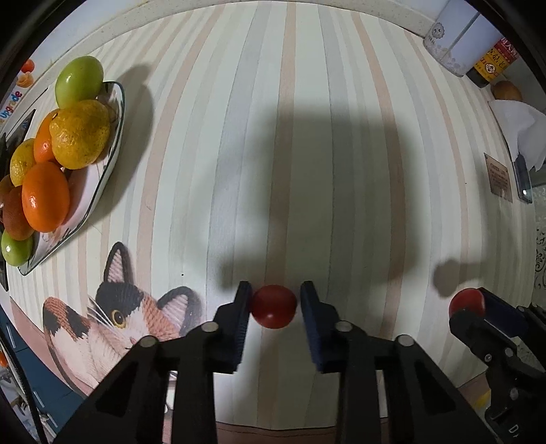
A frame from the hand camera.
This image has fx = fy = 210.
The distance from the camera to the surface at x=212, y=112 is 13.5 centimetres.
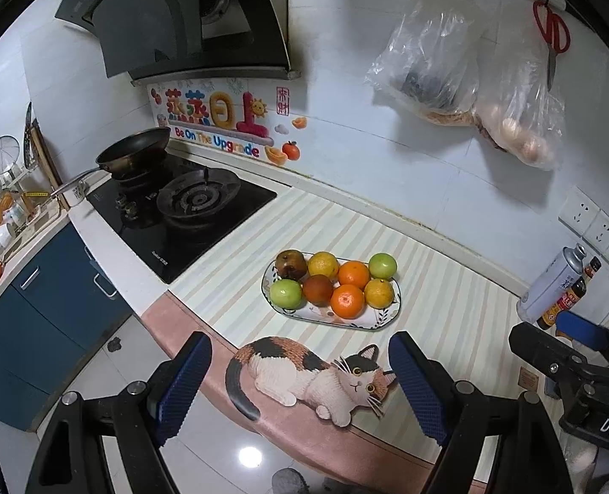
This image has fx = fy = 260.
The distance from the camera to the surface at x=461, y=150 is 44.6 centimetres.
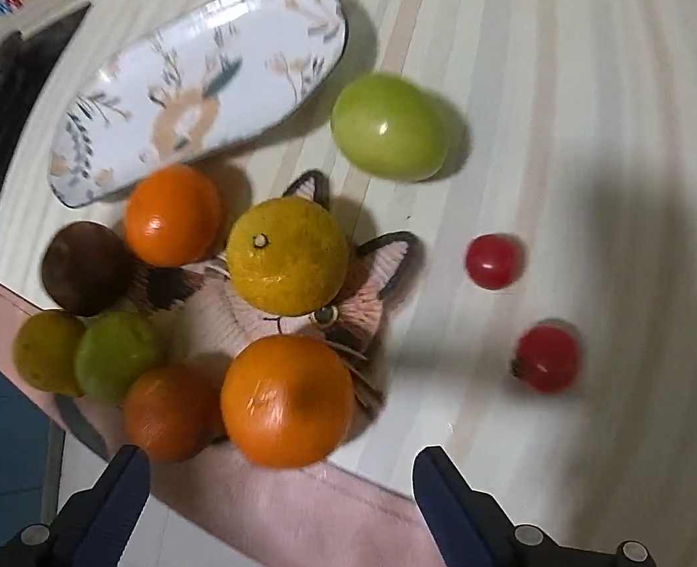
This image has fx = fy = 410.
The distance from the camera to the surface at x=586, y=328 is 16.8 centimetres.
